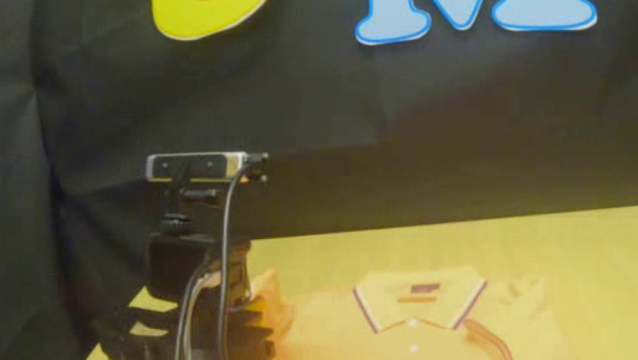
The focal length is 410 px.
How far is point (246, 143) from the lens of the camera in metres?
0.68

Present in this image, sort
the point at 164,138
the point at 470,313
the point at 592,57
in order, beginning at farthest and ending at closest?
the point at 164,138, the point at 592,57, the point at 470,313

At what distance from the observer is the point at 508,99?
52.9cm

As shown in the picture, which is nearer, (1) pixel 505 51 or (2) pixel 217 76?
(1) pixel 505 51

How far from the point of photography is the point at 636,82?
453 millimetres

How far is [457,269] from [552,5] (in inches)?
17.83

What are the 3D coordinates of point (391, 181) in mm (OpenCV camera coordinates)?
(116, 2, 638)

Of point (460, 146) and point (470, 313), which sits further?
point (460, 146)

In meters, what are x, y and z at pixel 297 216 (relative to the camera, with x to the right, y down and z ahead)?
(-0.039, 0.071, 0.712)

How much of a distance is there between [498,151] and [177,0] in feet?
2.10

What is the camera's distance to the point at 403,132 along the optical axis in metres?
0.60

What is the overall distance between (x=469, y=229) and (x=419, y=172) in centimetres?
13.5

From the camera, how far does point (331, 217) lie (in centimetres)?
69.6

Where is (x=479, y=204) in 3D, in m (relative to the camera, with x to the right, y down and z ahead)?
(0.262, 0.044, 0.617)

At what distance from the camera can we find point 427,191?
630mm

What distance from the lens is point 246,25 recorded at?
606mm

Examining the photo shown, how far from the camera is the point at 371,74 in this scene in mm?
576

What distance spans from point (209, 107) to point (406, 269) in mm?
451

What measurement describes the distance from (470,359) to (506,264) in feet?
0.66

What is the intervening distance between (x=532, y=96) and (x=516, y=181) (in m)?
0.16

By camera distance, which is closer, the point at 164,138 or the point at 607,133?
the point at 607,133

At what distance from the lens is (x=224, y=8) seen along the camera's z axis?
598 millimetres

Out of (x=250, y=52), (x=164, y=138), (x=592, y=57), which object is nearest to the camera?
(x=592, y=57)
